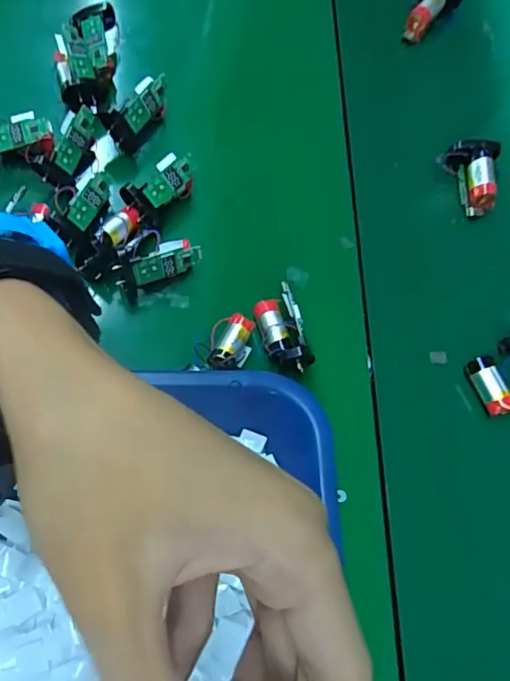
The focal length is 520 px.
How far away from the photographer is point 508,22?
504 millimetres

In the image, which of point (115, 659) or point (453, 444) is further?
point (453, 444)

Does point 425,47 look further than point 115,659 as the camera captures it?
Yes

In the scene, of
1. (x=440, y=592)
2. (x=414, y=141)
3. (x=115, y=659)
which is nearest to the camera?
(x=115, y=659)

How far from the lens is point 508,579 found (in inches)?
13.53

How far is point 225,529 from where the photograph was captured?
0.391 ft

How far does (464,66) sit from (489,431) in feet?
0.932

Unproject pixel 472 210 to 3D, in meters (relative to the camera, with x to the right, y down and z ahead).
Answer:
(0.140, -0.081, 0.414)

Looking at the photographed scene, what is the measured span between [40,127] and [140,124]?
0.067 m

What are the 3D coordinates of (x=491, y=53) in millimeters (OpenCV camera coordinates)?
(168, -211, 485)

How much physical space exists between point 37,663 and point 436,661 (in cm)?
24.8

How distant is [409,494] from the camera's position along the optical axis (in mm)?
368

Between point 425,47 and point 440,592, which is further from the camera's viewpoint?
point 425,47

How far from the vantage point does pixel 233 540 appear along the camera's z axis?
0.119 metres

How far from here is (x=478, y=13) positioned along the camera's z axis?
0.503 meters

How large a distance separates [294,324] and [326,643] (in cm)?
21.7

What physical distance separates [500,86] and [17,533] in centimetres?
47.1

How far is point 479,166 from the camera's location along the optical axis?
0.414m

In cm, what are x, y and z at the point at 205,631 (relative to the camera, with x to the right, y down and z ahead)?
(-1.7, 9.5, 15.3)

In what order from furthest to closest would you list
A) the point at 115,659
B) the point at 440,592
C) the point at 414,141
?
the point at 414,141, the point at 440,592, the point at 115,659

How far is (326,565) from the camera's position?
123 mm

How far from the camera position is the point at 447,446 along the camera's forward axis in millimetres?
367

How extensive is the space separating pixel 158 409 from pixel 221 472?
0.024 meters
